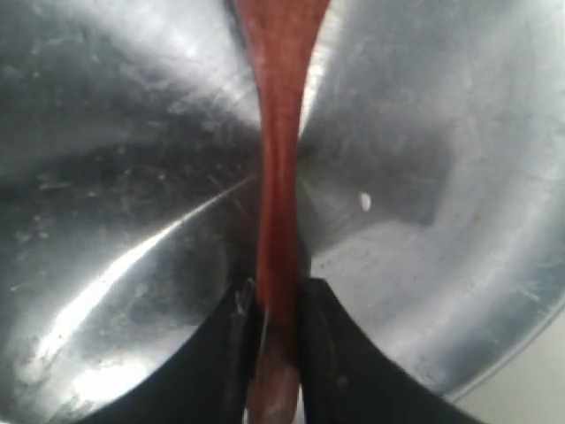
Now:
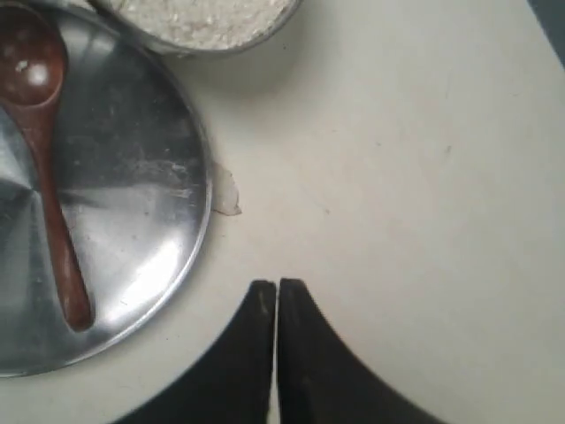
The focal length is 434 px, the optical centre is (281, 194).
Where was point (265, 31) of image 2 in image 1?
out of view
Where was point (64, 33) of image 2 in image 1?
out of view
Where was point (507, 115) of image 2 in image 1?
out of view
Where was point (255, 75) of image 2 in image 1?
out of view
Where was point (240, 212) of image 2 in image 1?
out of view
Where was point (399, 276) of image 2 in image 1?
out of view
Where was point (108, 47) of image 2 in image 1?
out of view
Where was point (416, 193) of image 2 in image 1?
out of view
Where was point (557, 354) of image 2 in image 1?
out of view
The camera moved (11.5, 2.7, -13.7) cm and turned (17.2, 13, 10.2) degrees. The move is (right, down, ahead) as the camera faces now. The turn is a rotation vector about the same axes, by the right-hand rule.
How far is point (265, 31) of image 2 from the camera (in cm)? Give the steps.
Match in image 1: out of view, so can't triangulate
Depth ≈ 23.8 cm
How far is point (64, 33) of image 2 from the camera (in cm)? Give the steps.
Match in image 1: out of view, so can't triangulate
Depth ≈ 23.4 cm
